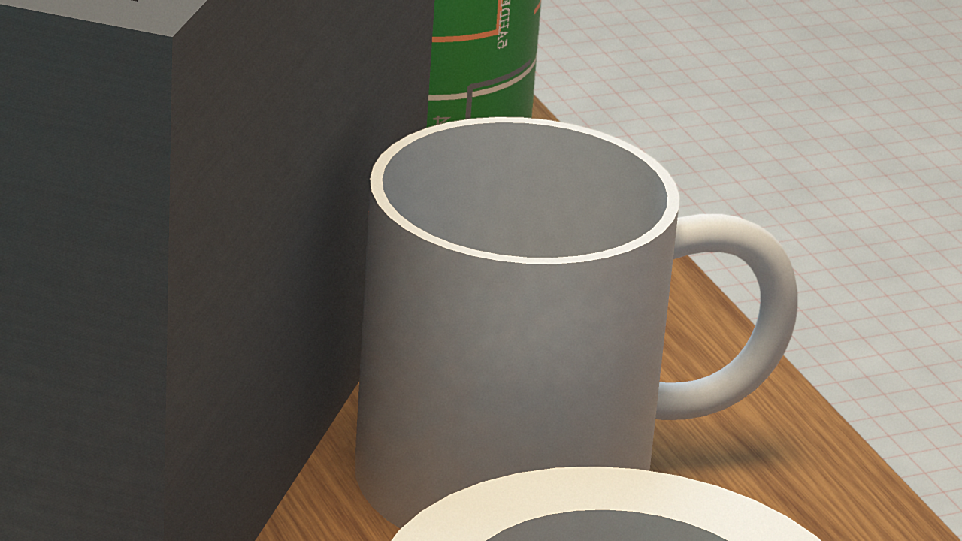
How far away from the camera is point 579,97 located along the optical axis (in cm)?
274.3

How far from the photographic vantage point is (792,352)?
93.64 inches

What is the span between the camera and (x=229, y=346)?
0.73m

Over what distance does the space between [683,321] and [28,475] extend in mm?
248

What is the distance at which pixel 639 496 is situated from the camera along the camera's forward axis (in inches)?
28.59

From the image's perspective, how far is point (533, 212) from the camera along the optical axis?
0.82 m

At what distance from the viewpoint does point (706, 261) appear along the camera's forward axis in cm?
249.5

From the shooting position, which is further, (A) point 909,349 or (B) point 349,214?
(A) point 909,349

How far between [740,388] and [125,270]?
0.665 feet

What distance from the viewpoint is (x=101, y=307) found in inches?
26.91

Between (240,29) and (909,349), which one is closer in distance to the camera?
(240,29)

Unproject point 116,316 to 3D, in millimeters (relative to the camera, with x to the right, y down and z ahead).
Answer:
(-81, 10, 683)

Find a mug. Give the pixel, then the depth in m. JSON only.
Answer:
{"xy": [533, 327], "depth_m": 0.751}

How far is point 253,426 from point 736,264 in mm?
1754

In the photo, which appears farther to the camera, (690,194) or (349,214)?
(690,194)

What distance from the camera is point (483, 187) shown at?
2.675 ft

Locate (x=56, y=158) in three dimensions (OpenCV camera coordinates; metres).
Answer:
(-0.092, -0.024, 0.668)

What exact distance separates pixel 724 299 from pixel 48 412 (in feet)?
0.88
